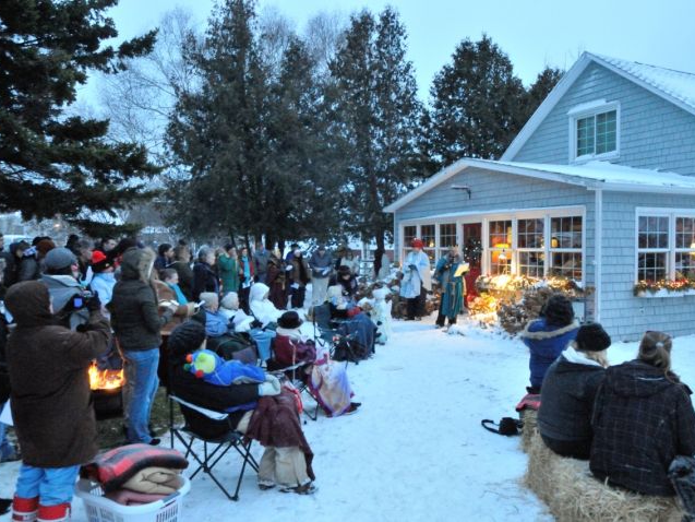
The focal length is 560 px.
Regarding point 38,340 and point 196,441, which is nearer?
point 38,340

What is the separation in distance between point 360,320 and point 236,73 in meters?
12.3

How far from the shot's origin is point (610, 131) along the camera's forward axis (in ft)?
44.8

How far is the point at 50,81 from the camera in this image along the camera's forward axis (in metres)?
8.58

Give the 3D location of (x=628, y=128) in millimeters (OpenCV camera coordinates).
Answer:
(6563, -3093, 13119)

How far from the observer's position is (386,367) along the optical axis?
26.1 ft

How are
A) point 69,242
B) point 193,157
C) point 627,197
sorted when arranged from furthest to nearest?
point 193,157, point 627,197, point 69,242

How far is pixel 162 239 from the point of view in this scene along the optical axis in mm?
48109

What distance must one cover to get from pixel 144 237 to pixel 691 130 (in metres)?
37.2

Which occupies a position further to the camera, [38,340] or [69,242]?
[69,242]

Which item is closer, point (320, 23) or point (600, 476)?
point (600, 476)

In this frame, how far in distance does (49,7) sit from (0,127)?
2.19 meters

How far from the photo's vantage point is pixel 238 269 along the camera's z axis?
36.6ft

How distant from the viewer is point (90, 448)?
3.00m

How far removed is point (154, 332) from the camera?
440 centimetres

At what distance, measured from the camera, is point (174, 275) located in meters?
5.87

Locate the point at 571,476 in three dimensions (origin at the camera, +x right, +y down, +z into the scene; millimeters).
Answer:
(1350, 1301, 3394)

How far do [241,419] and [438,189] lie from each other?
422 inches

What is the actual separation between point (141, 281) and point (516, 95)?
2256 cm

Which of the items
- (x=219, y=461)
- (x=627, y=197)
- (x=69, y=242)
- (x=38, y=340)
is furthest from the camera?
(x=627, y=197)

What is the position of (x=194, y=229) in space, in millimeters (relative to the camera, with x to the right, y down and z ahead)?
(-5051, -1029, 18430)

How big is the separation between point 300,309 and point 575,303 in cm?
656

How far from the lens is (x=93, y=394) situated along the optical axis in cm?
438
